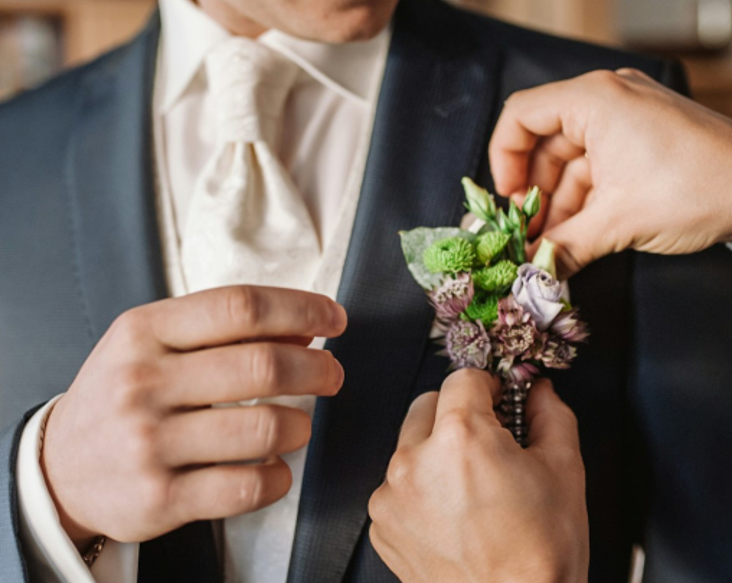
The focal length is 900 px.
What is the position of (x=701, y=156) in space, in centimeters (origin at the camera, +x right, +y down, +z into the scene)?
(31, -13, 83)

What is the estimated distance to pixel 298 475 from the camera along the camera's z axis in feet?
3.17

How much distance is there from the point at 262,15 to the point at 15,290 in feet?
1.46

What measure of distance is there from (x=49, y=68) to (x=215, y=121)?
262cm

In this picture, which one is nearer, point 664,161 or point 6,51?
point 664,161

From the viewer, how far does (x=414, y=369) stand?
0.95 metres

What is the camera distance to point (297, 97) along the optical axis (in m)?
1.13

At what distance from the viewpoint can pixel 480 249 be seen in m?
0.84

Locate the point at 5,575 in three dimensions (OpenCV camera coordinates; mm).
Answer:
(-347, 273, 867)

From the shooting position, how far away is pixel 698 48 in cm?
400

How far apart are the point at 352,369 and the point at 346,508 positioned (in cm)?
14

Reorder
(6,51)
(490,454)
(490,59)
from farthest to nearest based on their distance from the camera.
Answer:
(6,51) → (490,59) → (490,454)

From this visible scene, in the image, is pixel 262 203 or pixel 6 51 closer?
pixel 262 203

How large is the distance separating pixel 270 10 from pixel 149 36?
29 cm

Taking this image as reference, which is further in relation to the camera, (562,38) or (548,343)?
(562,38)

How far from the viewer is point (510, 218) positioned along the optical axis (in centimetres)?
87

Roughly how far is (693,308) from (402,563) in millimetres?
432

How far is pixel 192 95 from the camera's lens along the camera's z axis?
3.78 feet

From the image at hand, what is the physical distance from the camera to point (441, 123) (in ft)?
3.43

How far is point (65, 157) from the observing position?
45.0 inches

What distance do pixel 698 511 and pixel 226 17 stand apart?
0.80 metres

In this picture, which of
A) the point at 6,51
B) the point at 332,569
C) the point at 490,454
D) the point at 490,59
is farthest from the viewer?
the point at 6,51

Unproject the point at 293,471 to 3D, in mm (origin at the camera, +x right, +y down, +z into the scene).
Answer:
(-79, 196, 973)
